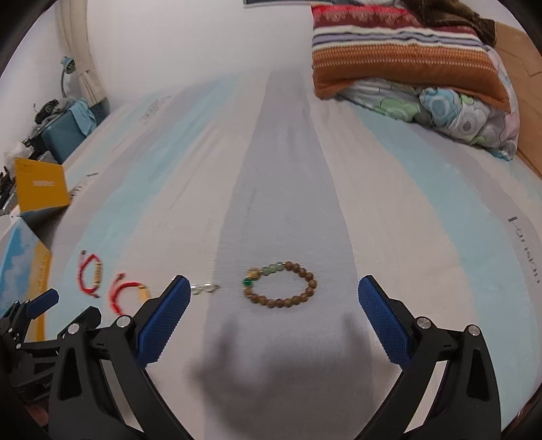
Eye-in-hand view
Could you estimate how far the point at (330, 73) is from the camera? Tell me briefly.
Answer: Around 53.0 centimetres.
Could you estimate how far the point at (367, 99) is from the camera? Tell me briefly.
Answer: Around 54.5 centimetres.
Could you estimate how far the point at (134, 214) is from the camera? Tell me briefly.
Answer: Around 28.8 centimetres.
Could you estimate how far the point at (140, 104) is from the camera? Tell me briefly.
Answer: Around 81.9 centimetres.
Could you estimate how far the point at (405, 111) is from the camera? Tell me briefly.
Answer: Around 48.9 centimetres.
